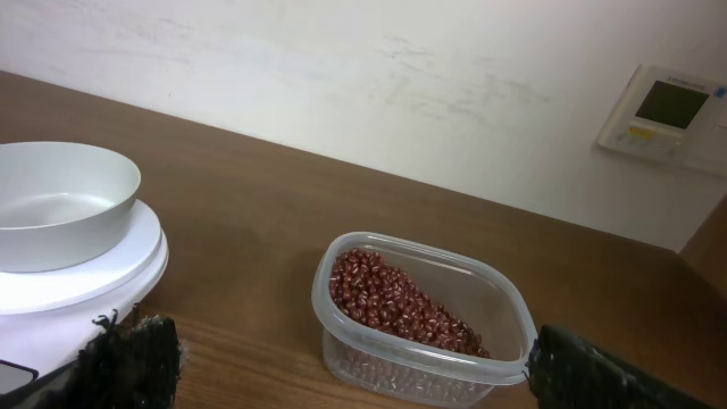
> distance from the point at (573, 34) to the point at (634, 231)? I need it in metres.
~0.364 m
> Compute the norm of the vector from the point at (177, 215) to the point at (182, 198). I need it in metres.
~0.035 m
> Depth of the point at (182, 198) from the viewer? I need it in metres.
~0.425 m
> which is deeper the point at (177, 215) or the point at (328, 31)
The point at (328, 31)
> how far away is the point at (367, 239) from the camera in this shot
I need it in metres.
~0.312 m
